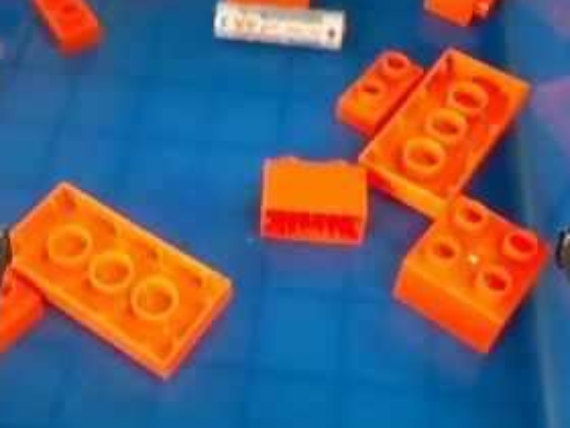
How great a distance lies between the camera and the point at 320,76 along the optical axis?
270mm

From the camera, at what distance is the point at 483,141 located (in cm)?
24.6

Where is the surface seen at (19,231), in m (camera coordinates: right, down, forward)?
(-0.072, 0.005, 0.211)

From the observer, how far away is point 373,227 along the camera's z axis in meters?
0.23

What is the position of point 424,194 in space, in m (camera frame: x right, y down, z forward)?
(0.039, -0.005, 0.229)

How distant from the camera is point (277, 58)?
0.27m

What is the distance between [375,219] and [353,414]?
0.06 m

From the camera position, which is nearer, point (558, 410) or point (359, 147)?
point (558, 410)

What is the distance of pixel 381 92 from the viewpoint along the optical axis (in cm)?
25.0

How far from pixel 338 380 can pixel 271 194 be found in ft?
0.17

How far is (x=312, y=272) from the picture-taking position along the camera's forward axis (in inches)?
8.83

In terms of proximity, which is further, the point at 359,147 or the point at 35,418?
the point at 359,147

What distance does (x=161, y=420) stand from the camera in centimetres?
19.7

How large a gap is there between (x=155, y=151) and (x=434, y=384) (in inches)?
4.20

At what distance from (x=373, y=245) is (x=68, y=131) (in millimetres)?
101

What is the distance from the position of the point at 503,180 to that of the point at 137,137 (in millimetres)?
112

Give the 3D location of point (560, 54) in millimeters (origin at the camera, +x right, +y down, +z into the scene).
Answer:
(79, -46, 236)

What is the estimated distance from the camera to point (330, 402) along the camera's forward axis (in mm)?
204

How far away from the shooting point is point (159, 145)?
247 mm

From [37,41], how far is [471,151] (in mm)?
150
